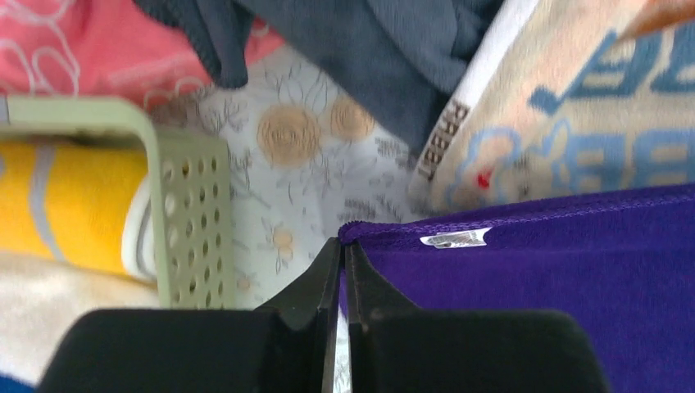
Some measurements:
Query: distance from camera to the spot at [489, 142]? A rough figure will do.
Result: It's about 17 centimeters away.
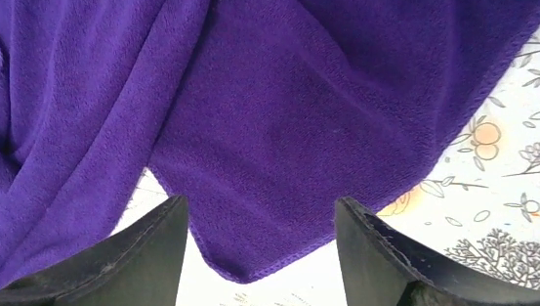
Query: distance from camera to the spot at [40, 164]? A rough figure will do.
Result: It's about 26 centimeters away.
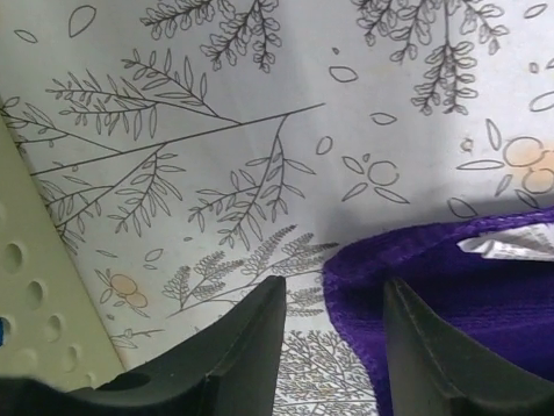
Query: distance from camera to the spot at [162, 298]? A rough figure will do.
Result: It's about 19 centimeters away.
